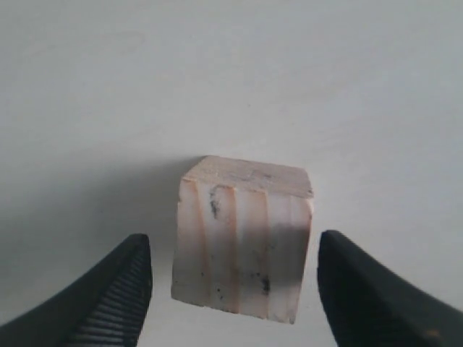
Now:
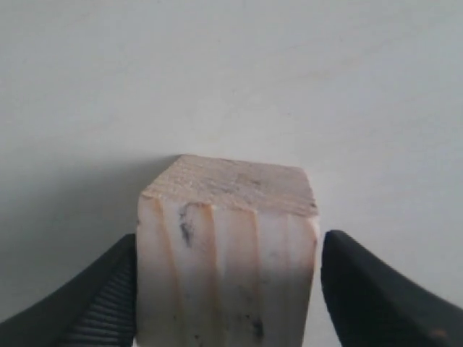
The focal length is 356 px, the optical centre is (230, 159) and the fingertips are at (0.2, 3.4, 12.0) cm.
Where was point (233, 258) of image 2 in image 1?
[249, 228]
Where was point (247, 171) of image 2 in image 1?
[260, 168]
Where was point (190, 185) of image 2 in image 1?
[217, 175]
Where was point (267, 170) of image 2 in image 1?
[275, 168]
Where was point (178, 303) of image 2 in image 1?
[205, 262]
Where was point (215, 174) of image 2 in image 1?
[235, 169]
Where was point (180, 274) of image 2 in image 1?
[208, 239]
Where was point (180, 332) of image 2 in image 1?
[206, 286]
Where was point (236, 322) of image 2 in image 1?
[249, 278]
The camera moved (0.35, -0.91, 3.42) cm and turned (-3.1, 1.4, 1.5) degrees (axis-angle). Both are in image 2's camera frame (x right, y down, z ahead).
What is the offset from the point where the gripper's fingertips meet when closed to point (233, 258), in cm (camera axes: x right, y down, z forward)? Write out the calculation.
In image 1: (249, 228)
Lens distortion: small
Without the rotation = (249, 228) rotated by (3.1, -1.4, -1.5) degrees = (242, 208)
Shift in y = 208 - 258 = -50 px
Pixels from centre = 208 - 159 = 49 px
Depth = (focal length * move down - pixels from centre * move ahead) / shift = (356 * (-0.91) - 49 * 3.42) / (-50) = (-323.96 - 167.58) / (-50) = -491.54 / (-50) = 9.8 cm
Right of the camera = (x - centre x) * depth / focal length = (233 - 230) * 9.8 / 356 = 0.1 cm
Down from the camera = (y - centre y) * depth / focal length = (258 - 159) * 9.8 / 356 = 2.7 cm
Offset = (right, down, depth) - fingertips = (0.1, 2.7, 9.8) - (0.2, 3.4, 12.0) = (-0.1, -0.7, -2.2) cm
Between the fingers? maybe
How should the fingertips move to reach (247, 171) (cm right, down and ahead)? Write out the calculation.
In image 1: (260, 168)
Lens distortion: small
Without the rotation = (260, 168) rotated by (3.1, -1.4, -1.5) degrees = (251, 148)
Shift in y = 148 - 171 = -23 px
Pixels from centre = 148 - 159 = -11 px
Depth = (focal length * move down - pixels from centre * move ahead) / shift = (356 * (-0.91) - (-11) * 3.42) / (-23) = (-323.96 - (-37.62)) / (-23) = -286.34 / (-23) = 12.4 cm
Right of the camera = (x - centre x) * depth / focal length = (247 - 230) * 12.4 / 356 = 0.6 cm
Down from the camera = (y - centre y) * depth / focal length = (171 - 159) * 12.4 / 356 = 0.4 cm
Offset = (right, down, depth) - fingertips = (0.6, 0.4, 12.4) - (0.2, 3.4, 12.0) = (0.4, -3.0, 0.4) cm
Between the fingers? no
